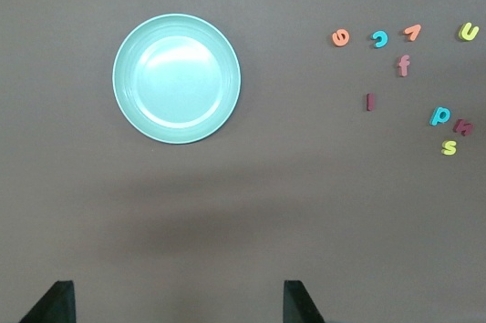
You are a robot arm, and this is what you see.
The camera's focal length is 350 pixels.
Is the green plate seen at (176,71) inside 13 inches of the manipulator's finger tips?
No.
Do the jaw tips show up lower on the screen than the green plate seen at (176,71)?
Yes.
